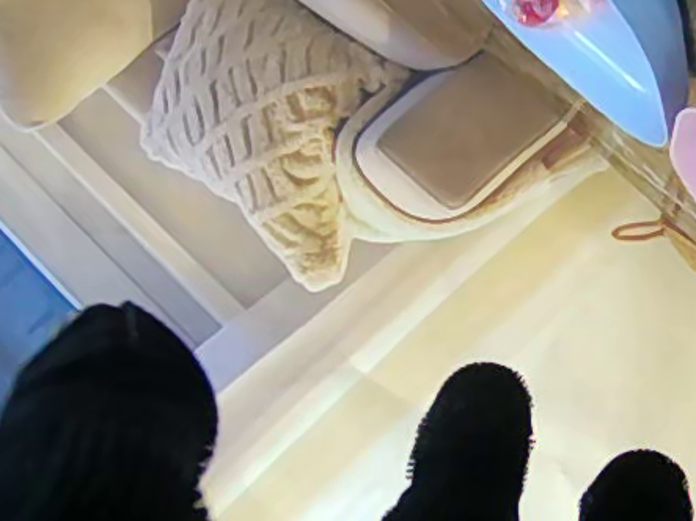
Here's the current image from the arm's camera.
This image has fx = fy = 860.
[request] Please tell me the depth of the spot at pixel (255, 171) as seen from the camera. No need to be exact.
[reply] ~62 centimeters.
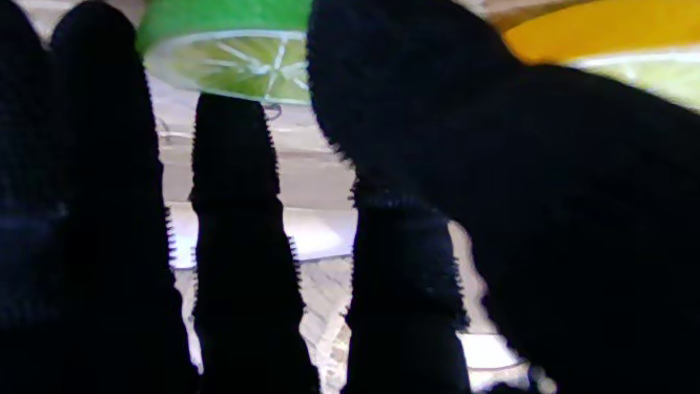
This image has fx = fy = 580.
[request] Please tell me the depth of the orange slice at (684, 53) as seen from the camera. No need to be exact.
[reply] ~9 centimeters.
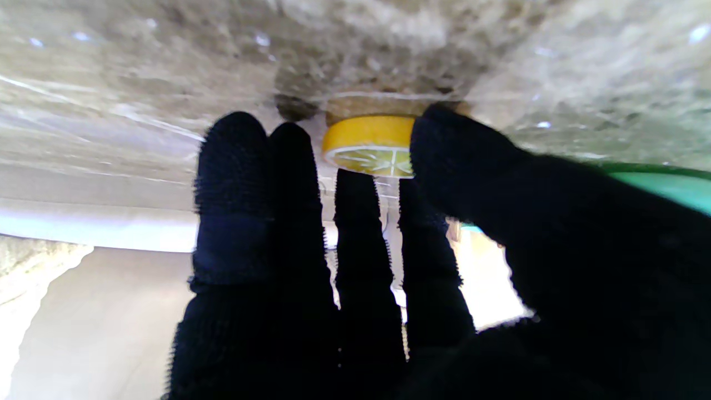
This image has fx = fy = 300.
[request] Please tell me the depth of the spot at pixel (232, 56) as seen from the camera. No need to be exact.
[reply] ~7 centimeters.
